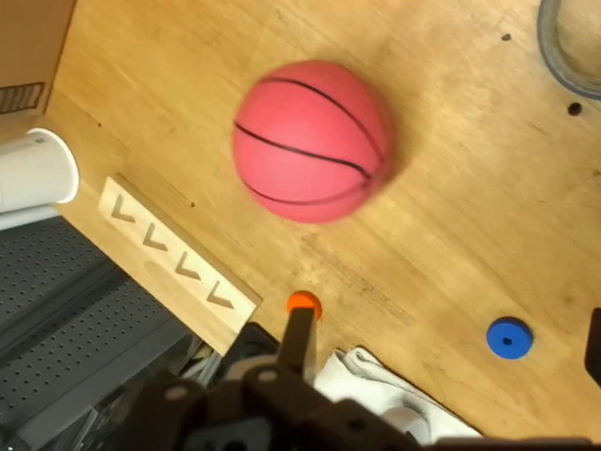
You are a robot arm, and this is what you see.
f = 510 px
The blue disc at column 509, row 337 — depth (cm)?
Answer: 44.1 centimeters
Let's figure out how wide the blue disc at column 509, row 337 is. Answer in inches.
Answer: 1.5 inches
